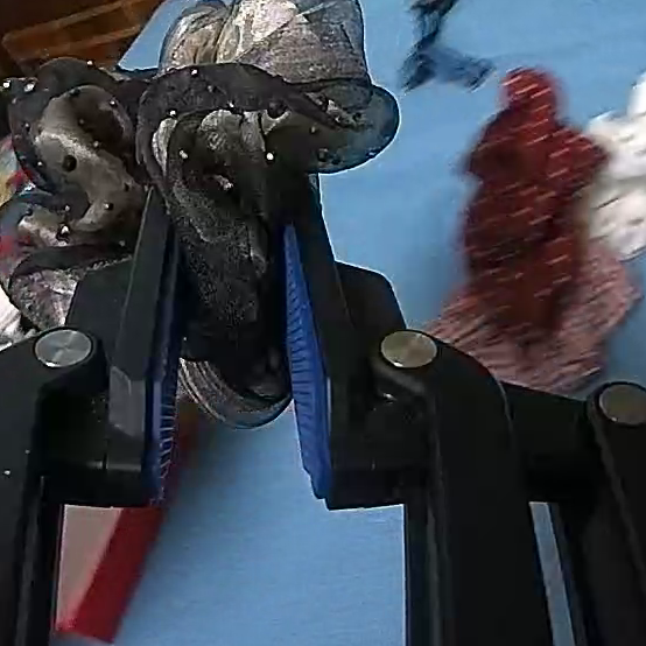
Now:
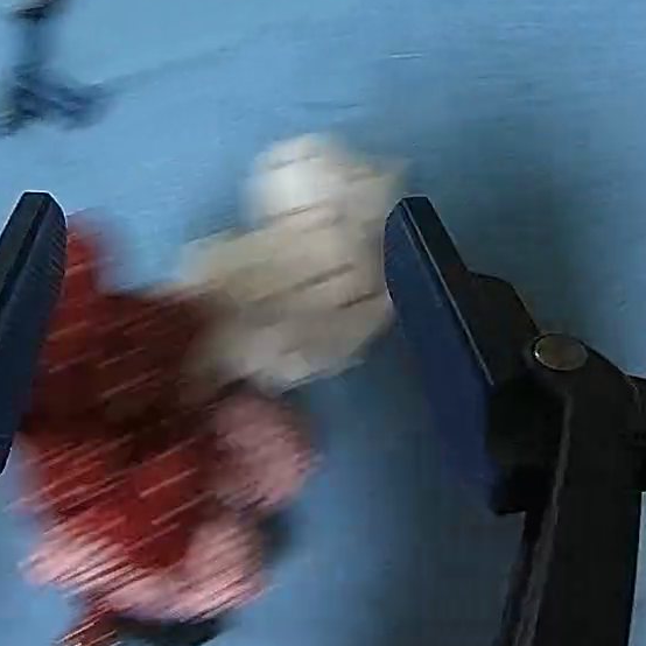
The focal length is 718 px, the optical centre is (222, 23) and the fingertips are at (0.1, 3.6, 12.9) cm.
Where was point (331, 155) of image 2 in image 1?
out of view
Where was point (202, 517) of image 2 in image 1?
[568, 302]
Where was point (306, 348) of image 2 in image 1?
[644, 220]
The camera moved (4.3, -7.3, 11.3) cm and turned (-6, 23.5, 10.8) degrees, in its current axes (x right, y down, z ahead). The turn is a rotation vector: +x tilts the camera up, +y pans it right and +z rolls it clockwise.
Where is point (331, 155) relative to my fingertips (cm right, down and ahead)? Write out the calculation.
In image 1: out of view, so can't triangulate
Depth ≈ 20.9 cm
Right of the camera = (x − centre x) × depth / focal length = (331 − 222) × 20.9 / 718 = 3.2 cm
Down from the camera = (y − centre y) × depth / focal length = (155 − 23) × 20.9 / 718 = 3.8 cm
Offset = (right, down, depth) − fingertips = (3.2, 3.8, 20.9) − (0.1, 3.6, 12.9) = (3.1, 0.2, 8.0) cm
Between the fingers? no
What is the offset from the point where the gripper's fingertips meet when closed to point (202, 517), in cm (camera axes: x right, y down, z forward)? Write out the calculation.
In image 1: (568, 302)
Lens distortion: too large to triangulate
Depth ≈ 15.3 cm
Right of the camera ≈ -0.5 cm
Down from the camera ≈ 12.7 cm
Offset = (right, down, depth) − fingertips = (-0.5, 12.7, 15.3) − (0.1, 3.6, 12.9) = (-0.6, 9.1, 2.4) cm
Between the fingers? no
